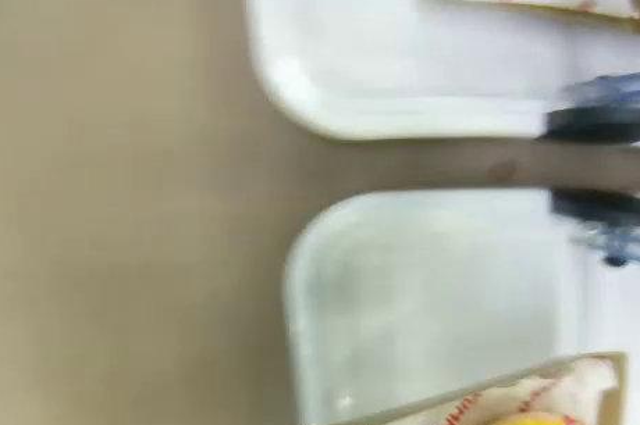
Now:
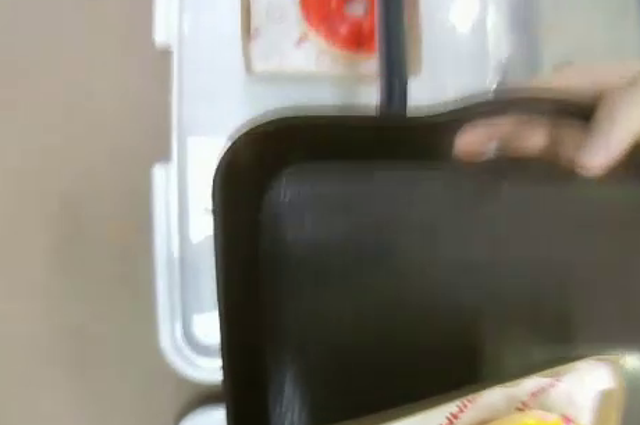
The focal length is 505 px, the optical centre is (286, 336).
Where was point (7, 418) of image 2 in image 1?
[1, 274]
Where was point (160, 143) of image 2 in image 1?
out of view
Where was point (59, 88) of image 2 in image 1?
out of view
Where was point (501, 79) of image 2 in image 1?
out of view
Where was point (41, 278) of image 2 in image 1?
[58, 24]
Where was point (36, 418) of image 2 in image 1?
[46, 266]
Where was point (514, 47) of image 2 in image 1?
out of view
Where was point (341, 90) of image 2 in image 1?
out of view
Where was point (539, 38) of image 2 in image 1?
out of view
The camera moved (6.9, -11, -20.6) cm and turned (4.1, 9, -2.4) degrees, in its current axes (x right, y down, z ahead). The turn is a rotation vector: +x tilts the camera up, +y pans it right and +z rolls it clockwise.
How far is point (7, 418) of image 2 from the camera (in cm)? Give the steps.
Same point in image 1: (1, 274)
Lens distortion: too large to triangulate
Depth by eye: about 44.7 cm
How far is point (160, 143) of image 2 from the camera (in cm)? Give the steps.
Same point in image 1: out of view, so can't triangulate
Depth by eye: about 39.6 cm
